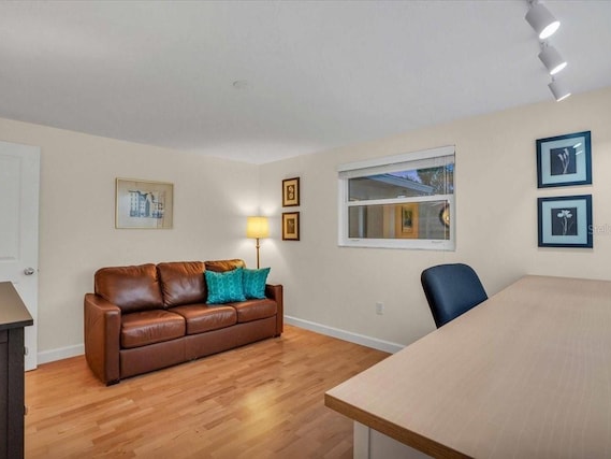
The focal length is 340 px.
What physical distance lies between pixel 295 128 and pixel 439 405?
2845mm

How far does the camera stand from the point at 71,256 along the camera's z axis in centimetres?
323

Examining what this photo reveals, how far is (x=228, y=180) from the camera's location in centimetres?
447

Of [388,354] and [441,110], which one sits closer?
[441,110]

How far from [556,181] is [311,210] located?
2.41 meters

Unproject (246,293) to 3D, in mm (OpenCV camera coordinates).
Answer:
(-665, 723, 3766)

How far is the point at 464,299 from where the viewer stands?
173 centimetres

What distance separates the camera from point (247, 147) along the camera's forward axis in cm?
387

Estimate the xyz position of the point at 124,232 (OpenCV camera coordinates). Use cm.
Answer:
(-195, 3, 357)

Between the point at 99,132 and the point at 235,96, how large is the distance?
5.69 feet

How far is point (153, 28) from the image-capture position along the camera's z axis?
1625 millimetres

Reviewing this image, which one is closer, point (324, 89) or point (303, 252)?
point (324, 89)

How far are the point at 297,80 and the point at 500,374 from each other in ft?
6.44

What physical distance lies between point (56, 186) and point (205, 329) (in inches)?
77.0

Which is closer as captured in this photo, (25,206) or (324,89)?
(324,89)

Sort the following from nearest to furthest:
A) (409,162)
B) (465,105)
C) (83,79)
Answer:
(83,79) → (465,105) → (409,162)

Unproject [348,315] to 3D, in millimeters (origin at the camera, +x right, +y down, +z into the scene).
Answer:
(476, 958, 3767)

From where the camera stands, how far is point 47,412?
7.25 ft

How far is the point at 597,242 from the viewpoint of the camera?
7.65 ft

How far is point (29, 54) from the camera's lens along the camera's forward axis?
1.85 metres

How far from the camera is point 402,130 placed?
3263 mm

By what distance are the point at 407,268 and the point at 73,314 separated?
3286mm

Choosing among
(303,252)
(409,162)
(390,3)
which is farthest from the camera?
(303,252)
